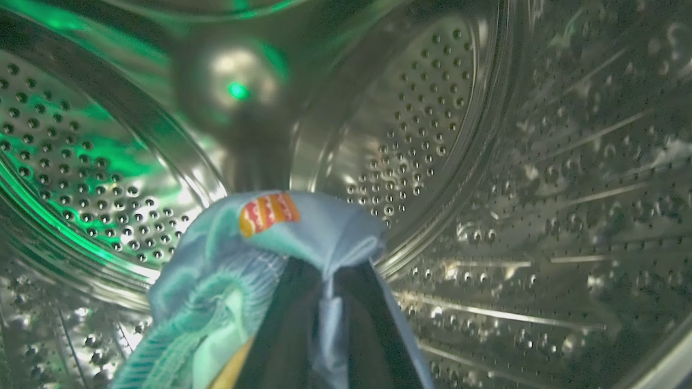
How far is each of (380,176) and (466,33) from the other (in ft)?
0.50

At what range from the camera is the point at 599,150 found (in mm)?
234

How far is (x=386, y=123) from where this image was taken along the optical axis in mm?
315

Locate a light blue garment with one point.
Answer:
[303, 234]

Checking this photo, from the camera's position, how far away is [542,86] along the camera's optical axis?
0.895 feet

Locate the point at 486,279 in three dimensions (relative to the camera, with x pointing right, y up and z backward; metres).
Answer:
(0.121, -0.073, -0.297)

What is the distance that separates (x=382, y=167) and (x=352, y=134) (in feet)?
0.16

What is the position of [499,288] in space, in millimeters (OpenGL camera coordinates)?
(127, -78, -284)

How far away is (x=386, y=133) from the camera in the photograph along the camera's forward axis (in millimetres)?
320

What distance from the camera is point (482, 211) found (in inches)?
12.66

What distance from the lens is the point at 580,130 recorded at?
0.25 metres

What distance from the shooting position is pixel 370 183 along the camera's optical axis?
0.34 m

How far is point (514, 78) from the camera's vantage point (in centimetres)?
29.3
